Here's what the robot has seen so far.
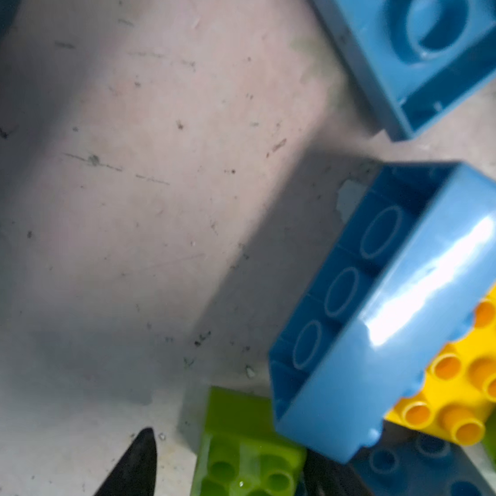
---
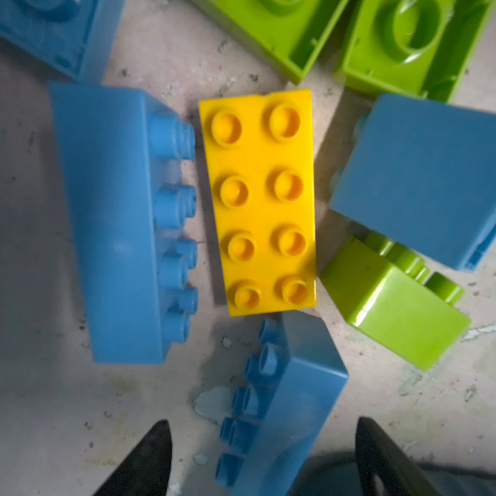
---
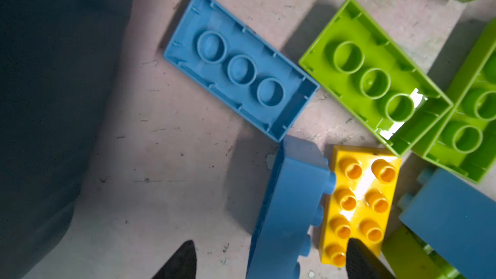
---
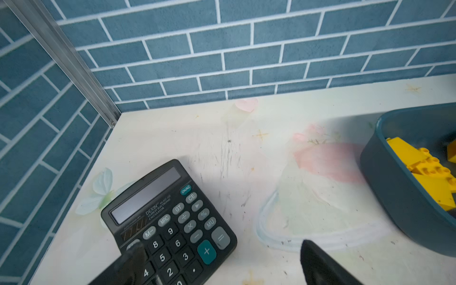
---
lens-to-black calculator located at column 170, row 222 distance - 0.206 m
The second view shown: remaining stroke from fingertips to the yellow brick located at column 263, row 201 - 0.024 m
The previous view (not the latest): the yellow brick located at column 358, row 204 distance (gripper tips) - 0.052 m
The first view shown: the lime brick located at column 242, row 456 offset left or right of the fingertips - Right 0.005 m
